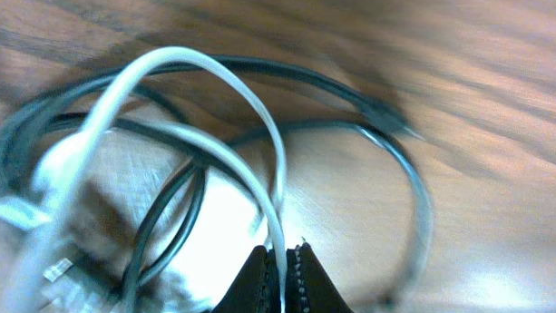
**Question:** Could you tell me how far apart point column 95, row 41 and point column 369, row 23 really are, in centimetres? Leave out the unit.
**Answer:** 9.5

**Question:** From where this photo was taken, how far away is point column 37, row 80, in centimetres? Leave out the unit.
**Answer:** 9.8

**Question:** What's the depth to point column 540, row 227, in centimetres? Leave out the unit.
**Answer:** 15.3

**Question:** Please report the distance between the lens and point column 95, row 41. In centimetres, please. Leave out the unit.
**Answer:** 9.7

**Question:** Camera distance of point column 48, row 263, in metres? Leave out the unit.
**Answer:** 0.116

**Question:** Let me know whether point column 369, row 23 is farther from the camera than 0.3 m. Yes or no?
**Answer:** no

